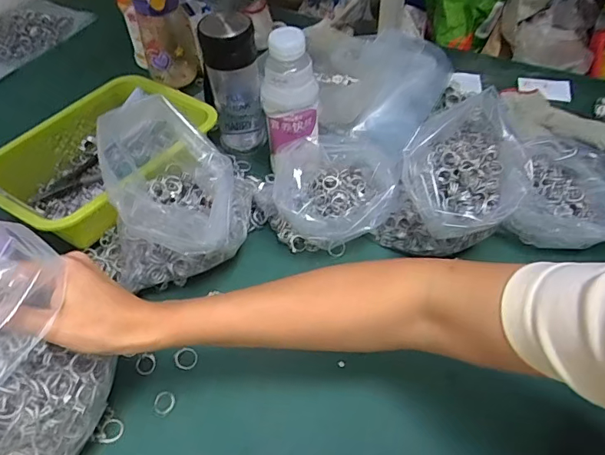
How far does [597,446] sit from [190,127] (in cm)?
45.3

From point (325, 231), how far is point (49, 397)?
0.305 meters

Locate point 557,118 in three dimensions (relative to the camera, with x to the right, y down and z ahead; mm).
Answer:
(350, -149, 646)

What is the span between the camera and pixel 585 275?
28.6cm

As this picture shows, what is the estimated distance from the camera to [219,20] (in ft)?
1.866

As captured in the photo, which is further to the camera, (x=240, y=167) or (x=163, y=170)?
(x=240, y=167)

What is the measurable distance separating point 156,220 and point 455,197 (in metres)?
0.308

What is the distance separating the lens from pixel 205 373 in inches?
18.22

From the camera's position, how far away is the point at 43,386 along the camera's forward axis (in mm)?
336

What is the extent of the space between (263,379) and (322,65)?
54.4 centimetres

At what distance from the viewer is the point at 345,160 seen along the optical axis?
57.8cm

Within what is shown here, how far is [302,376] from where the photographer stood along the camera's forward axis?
45.3 cm

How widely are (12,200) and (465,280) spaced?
0.486 meters

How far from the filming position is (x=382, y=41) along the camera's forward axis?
0.725 meters

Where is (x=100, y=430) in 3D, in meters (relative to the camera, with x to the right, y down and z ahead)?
(-0.187, 0.187, 0.435)

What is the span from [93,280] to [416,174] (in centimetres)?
34.6

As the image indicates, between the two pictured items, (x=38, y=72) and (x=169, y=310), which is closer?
(x=169, y=310)

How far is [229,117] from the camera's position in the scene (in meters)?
0.666

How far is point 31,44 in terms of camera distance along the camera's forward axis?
895 millimetres

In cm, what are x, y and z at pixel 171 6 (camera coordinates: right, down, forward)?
(-20.0, -33.7, 71.8)

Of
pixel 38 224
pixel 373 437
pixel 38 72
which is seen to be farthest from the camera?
pixel 38 72

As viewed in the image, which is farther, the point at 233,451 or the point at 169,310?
the point at 233,451

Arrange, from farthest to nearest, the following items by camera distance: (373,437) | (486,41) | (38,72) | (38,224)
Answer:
(486,41) > (38,72) > (38,224) > (373,437)
